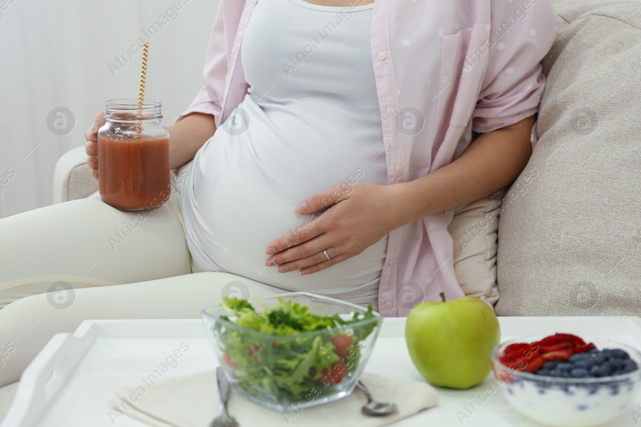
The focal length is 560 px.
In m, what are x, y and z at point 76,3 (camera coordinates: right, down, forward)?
(-0.88, -0.75, 2.00)

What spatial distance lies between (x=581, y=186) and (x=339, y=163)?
1.20ft

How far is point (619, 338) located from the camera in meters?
0.69

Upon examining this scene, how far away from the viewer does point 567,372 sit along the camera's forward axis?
0.47 m

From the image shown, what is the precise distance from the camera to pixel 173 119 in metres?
2.24

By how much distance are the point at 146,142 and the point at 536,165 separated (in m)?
0.64

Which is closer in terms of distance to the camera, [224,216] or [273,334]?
[273,334]

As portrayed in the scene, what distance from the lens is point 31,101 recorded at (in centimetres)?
206

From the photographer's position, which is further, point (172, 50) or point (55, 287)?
point (172, 50)

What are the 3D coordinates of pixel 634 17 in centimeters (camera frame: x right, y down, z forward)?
(51, -32, 90)

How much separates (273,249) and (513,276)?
0.39 meters

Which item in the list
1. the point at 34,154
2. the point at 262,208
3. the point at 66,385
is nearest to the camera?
the point at 66,385

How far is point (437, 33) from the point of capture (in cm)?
90

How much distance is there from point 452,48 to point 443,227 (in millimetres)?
300

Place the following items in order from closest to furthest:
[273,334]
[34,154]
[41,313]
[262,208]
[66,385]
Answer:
[273,334] → [66,385] → [41,313] → [262,208] → [34,154]

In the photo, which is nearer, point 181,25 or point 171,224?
point 171,224

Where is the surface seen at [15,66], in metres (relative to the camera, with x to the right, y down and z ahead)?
(-1.10, -0.53, 2.02)

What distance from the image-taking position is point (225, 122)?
1101mm

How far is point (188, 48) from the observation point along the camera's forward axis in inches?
84.2

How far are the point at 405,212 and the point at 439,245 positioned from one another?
11cm

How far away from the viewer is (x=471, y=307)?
55 centimetres

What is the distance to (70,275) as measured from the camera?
0.88m

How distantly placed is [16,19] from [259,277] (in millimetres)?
1639
